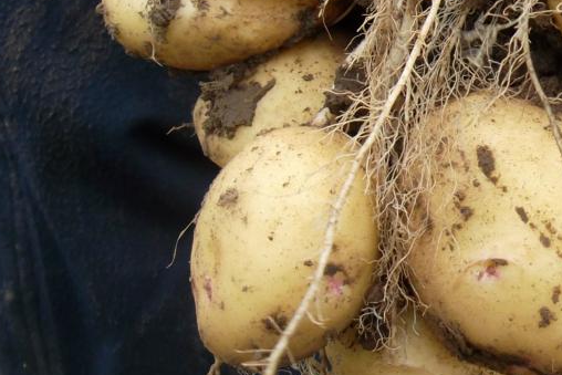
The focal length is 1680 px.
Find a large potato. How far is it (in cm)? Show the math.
Location: (517, 232)
Opposite edges: (482, 92), (547, 373)
Apparent span = √((547 − 482)² + (373 − 92)²) = 288 px
Real span ≈ 9.7 cm
Depth = focal length × real span ÷ apparent span = 1680 × 9.7 ÷ 288 = 56.6 cm
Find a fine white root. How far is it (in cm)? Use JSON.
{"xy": [341, 201], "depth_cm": 56.4}
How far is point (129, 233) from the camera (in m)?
0.835
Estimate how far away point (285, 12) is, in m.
0.637
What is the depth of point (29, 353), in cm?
85.5
